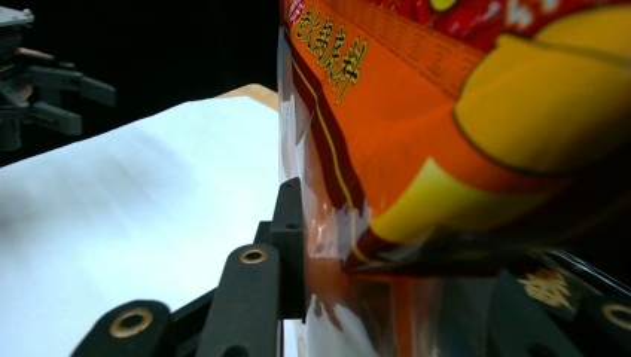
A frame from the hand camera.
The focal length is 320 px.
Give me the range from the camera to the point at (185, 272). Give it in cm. Somewhere near 36.4 centimeters.
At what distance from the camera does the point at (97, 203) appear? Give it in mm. I'd estimate 451 millimeters.
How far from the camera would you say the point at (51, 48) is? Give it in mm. About 1011 millimeters from the camera.
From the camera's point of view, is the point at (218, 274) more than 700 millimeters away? nope
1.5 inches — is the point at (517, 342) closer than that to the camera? nope
